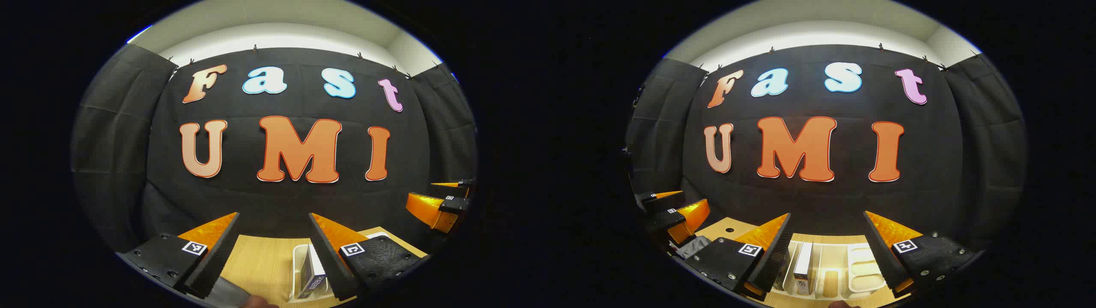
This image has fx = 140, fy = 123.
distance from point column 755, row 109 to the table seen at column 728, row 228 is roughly 800 mm
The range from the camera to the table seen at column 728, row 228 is 567 mm.
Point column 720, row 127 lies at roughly 602 mm from the camera.
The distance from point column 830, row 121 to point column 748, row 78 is 584 mm.
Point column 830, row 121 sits 561 mm from the camera.
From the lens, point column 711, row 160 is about 631 mm away.
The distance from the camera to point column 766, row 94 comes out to 579 mm.
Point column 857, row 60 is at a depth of 537 mm.
